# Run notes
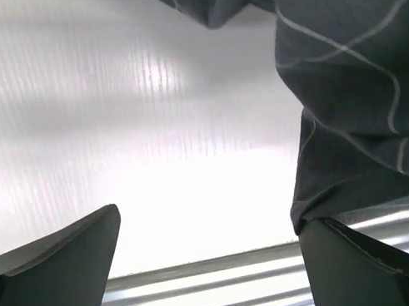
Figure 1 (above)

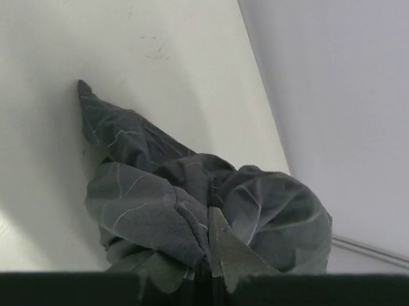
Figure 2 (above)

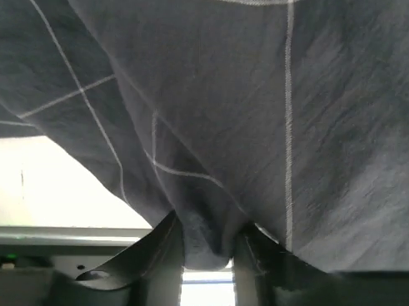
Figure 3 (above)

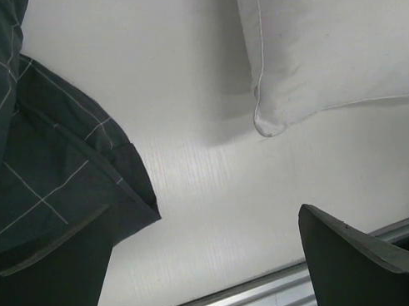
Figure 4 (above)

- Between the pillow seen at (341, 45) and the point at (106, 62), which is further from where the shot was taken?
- the point at (106, 62)
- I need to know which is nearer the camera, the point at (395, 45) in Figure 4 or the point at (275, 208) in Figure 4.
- the point at (395, 45) in Figure 4
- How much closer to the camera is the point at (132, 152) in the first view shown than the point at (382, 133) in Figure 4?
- 277 mm
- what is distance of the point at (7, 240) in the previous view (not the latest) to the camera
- 238 mm
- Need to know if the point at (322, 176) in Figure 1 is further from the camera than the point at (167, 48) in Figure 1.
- no
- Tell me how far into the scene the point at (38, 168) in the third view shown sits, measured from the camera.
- 210 mm
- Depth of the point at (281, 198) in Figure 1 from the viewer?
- 292 mm
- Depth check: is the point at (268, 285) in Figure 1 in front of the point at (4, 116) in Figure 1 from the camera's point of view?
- no
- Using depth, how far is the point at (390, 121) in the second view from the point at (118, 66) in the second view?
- 563 mm
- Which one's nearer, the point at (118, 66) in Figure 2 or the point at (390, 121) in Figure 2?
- the point at (118, 66) in Figure 2
